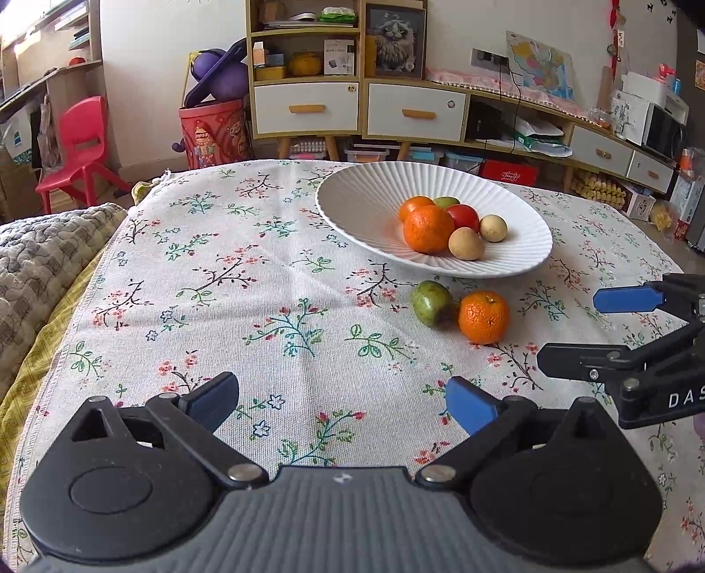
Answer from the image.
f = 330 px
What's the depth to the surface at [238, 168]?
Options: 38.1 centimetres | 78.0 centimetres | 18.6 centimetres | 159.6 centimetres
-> 38.1 centimetres
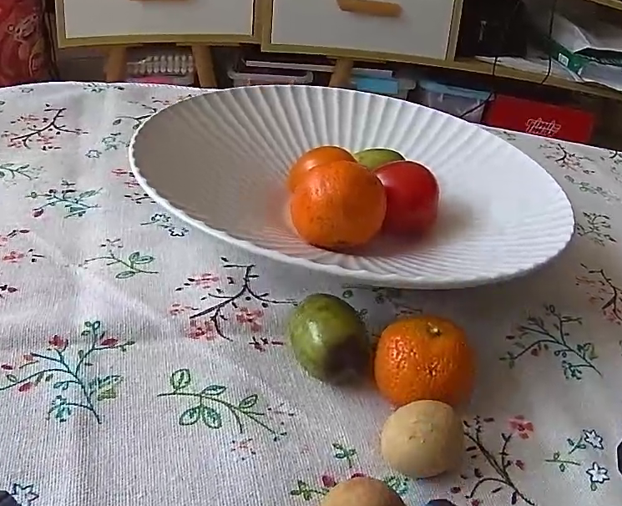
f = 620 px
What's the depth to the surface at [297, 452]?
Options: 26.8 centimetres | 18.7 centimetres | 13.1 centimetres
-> 18.7 centimetres
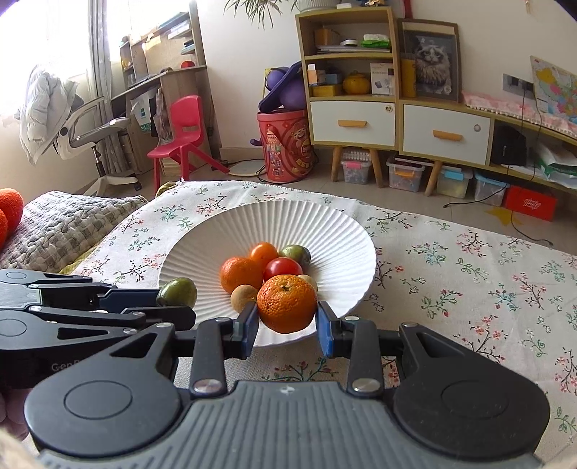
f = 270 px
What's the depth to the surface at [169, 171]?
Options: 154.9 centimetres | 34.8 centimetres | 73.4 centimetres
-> 154.9 centimetres
